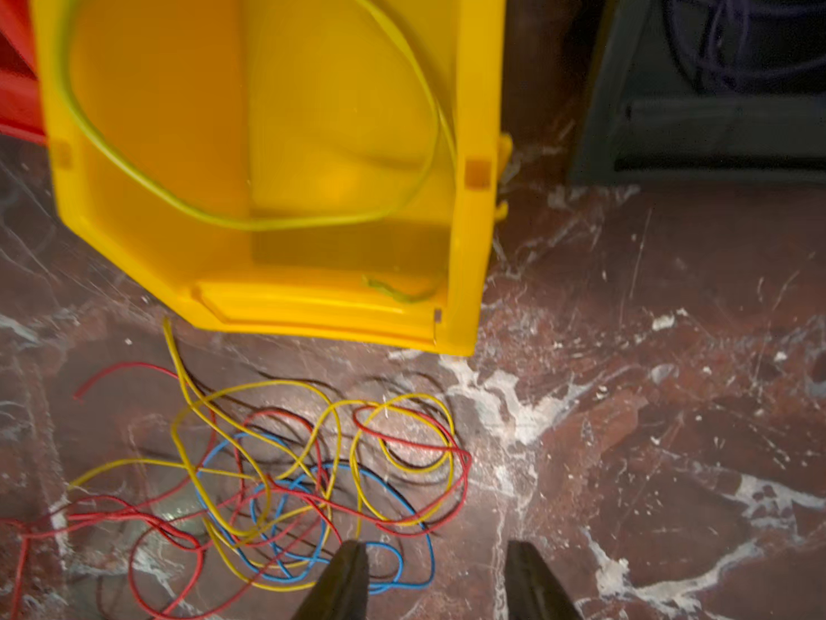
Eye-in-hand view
Is my end effector aligned on the yellow bin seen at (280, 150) inside 2 inches?

No

What's the forward offset of the yellow bin from the fingertips along the tool axis?

4.9 inches

